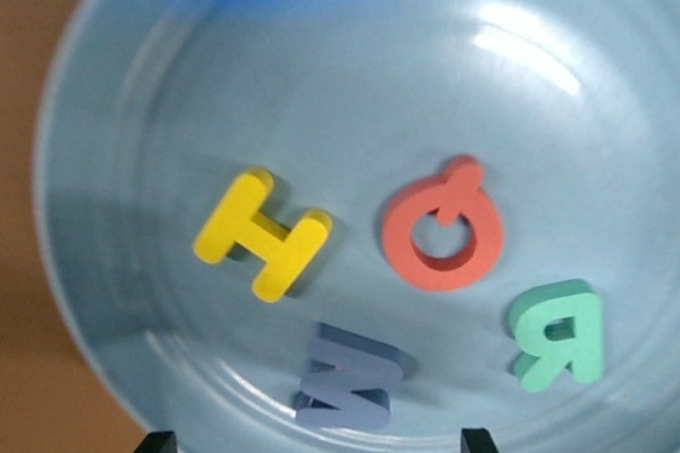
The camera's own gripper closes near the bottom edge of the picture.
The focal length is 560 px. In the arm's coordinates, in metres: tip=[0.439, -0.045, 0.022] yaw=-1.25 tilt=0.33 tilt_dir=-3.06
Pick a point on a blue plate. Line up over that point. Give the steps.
Blue plate: pixel (607, 47)
Where the gripper would land: (326, 402)
Offset right in the image ≈ 0.072 m
Offset up in the image ≈ 0.109 m
Image right, in the arm's axes = (cos(yaw), sin(yaw)) = (cos(-1.25), sin(-1.25)) = (0.315, -0.949)
Image up, in the arm's axes = (-sin(yaw), cos(yaw)) = (0.949, 0.315)
Move = offset right * image right + offset up * image up = 0.072 * (0.315, -0.949) + 0.109 * (0.949, 0.315) = (0.126, -0.034) m
Goal = tip + move = (0.439, -0.045) + (0.126, -0.034) = (0.565, -0.079) m
Length of the move = sqrt(0.126^2 + (-0.034)^2) = 0.131 m
Lined up already (within 0.02 m)? 0.131 >= 0.02, so no
